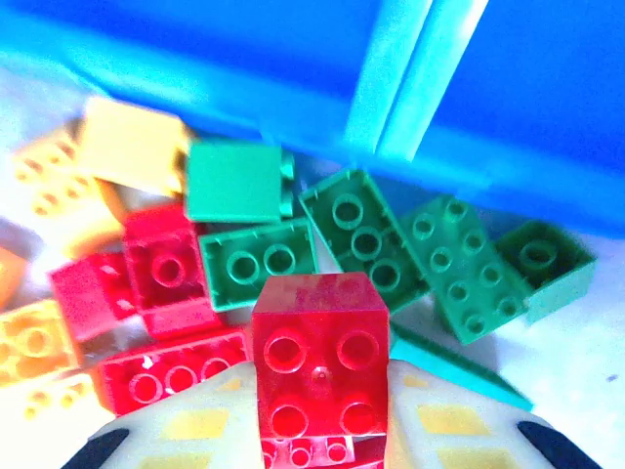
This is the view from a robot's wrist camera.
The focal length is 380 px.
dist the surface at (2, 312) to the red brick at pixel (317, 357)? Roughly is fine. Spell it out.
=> Eighteen centimetres
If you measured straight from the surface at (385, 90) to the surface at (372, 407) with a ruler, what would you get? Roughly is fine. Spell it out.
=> Nine centimetres
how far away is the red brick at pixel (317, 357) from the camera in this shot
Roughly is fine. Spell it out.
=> Nine centimetres
